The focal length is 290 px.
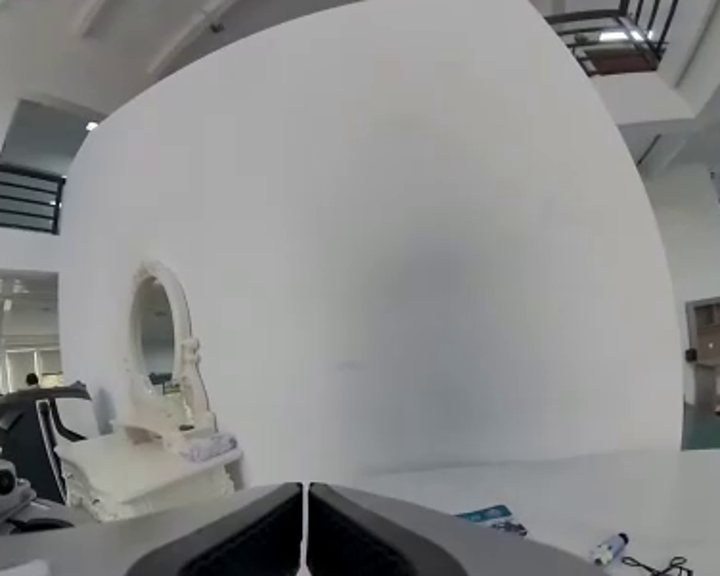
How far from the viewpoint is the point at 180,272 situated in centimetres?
108.9

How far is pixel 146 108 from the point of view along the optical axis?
1.498 m

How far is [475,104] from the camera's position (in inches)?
27.61

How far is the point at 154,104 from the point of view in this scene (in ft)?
4.773

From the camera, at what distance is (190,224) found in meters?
1.095

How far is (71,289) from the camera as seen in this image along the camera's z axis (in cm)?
183.7

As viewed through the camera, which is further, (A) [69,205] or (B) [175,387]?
(A) [69,205]

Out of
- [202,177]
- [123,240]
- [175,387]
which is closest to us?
[175,387]

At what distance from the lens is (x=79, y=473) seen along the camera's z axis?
0.613 m

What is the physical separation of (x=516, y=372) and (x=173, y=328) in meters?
1.244

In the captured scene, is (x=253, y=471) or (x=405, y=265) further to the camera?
(x=253, y=471)

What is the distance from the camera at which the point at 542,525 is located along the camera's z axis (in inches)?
12.18

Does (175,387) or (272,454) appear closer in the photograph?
(272,454)

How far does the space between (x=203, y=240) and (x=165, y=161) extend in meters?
0.630

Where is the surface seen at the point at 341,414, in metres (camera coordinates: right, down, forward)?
(-0.043, 0.337, 0.727)

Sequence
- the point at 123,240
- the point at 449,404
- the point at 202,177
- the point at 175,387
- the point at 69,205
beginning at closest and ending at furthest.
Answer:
the point at 449,404 → the point at 175,387 → the point at 202,177 → the point at 123,240 → the point at 69,205

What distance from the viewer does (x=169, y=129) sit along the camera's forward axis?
1300 mm

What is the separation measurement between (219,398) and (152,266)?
27.32 inches

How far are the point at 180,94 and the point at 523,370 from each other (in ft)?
6.329

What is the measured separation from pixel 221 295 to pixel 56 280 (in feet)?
10.558

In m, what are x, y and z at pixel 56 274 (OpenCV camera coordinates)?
(-3.247, -0.345, 2.202)

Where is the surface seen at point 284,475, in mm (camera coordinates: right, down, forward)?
(-227, 586, 764)

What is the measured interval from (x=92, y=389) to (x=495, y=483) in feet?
7.961
